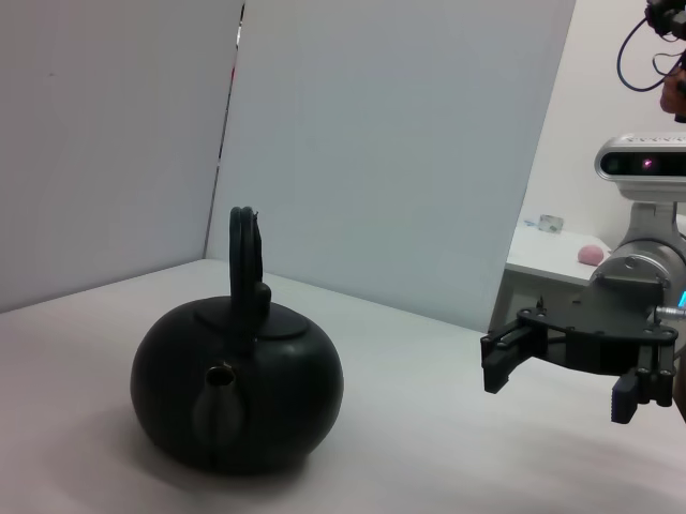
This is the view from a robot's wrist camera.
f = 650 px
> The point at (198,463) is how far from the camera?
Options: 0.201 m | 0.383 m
0.383 m
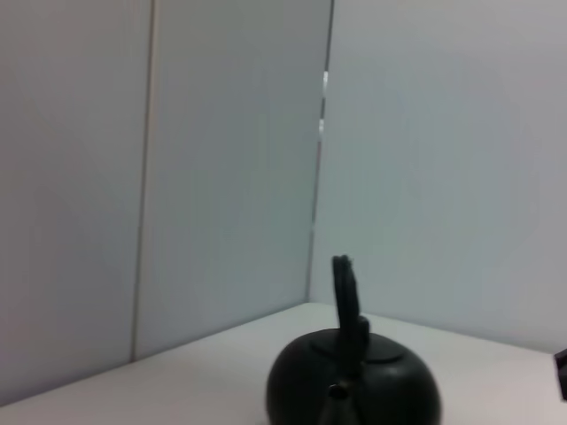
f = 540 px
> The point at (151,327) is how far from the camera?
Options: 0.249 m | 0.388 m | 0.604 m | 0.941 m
0.604 m
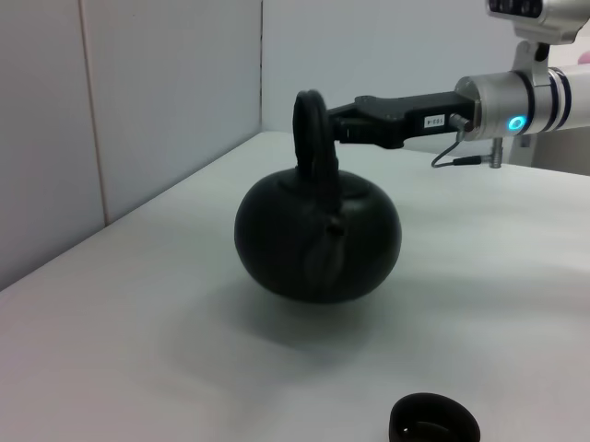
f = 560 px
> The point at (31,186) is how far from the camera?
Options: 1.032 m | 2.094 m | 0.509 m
0.509 m
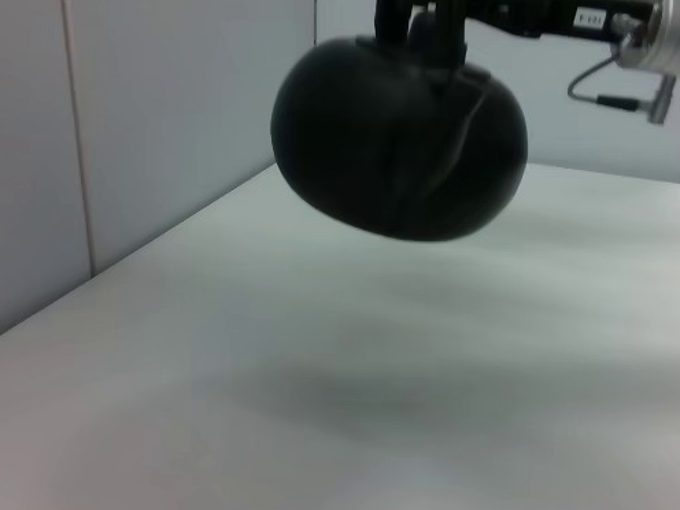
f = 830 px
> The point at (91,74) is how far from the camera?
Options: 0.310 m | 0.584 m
0.584 m
